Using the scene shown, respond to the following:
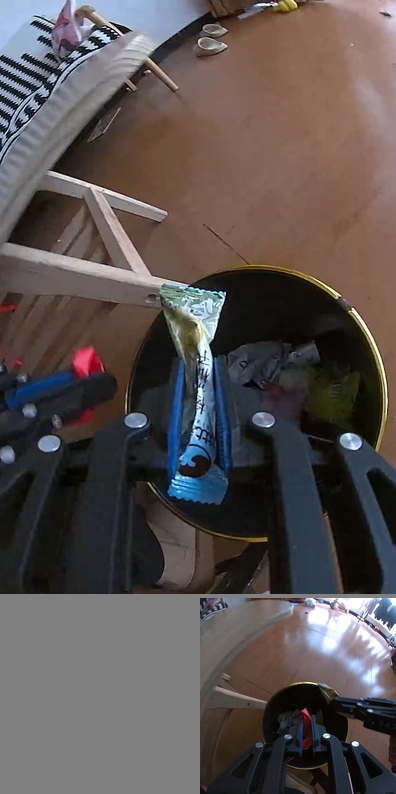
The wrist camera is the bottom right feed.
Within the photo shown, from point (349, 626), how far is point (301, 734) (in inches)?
71.81

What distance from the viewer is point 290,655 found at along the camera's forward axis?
635 mm

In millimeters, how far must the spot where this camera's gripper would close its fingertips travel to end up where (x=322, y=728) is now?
41

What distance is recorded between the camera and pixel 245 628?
2.461 feet

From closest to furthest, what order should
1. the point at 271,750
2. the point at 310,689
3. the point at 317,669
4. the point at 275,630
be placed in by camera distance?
the point at 271,750 → the point at 310,689 → the point at 317,669 → the point at 275,630

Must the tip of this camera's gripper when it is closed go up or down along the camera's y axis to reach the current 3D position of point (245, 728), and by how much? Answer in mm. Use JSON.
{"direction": "down", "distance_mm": 144}

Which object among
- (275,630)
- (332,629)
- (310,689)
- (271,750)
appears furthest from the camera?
(332,629)

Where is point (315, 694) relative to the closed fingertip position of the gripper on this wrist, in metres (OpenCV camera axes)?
(0.045, -0.040, 0.165)

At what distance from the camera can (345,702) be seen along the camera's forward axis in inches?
5.01

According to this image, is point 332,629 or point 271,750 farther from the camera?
point 332,629

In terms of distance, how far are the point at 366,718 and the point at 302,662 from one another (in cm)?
60.1

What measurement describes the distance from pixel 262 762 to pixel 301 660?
65.0cm

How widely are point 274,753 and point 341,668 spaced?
74.8cm

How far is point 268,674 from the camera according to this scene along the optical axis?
22.00 inches

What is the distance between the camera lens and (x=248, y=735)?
41.9 centimetres

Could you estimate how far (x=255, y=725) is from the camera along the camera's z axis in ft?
1.454

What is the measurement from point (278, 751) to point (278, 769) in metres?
0.017

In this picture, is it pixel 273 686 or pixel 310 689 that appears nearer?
pixel 310 689

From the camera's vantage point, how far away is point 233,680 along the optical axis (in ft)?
1.685

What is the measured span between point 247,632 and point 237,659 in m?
0.442

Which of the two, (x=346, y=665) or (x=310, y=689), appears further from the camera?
(x=346, y=665)

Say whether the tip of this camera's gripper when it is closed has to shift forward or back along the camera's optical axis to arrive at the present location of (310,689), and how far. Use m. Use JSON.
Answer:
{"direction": "forward", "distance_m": 0.146}

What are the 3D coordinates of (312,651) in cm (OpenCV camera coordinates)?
(10.6, -35.3, 67.9)

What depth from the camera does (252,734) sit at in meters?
0.423

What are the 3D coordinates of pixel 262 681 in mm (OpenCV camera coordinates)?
(-221, -91, 537)

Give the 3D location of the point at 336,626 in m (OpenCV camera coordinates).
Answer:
(0.532, -1.010, 0.972)

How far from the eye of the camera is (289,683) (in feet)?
1.813
